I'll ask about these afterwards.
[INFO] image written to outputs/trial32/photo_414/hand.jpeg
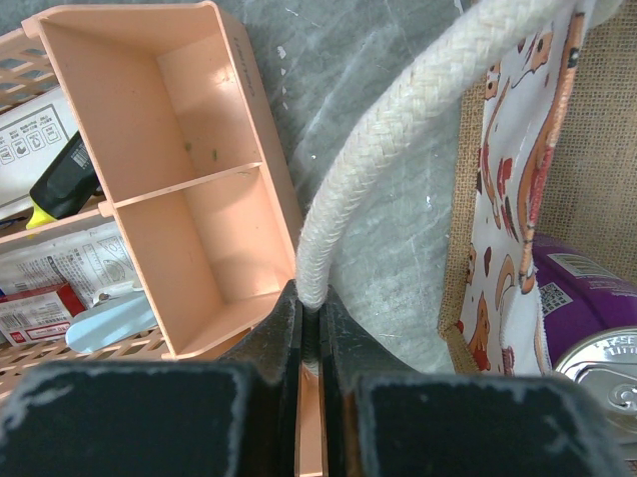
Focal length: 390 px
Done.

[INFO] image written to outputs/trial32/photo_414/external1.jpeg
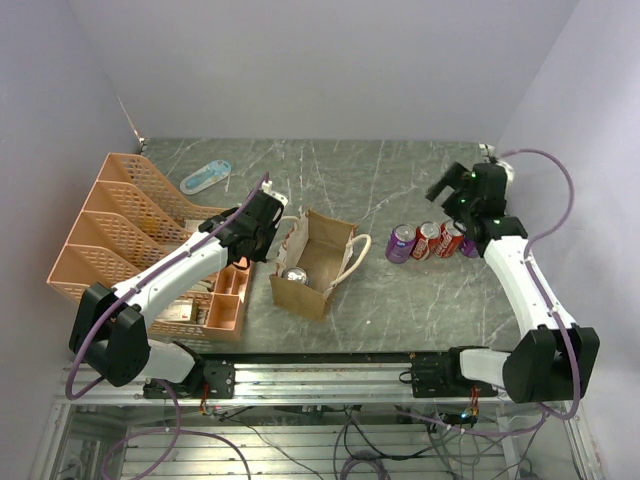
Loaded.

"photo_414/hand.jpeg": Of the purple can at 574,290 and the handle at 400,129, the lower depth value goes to the handle.
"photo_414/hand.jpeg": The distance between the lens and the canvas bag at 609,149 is 214 mm.
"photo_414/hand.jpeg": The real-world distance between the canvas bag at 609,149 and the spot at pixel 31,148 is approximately 331 mm.
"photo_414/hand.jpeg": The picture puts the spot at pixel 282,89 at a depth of 238 mm.
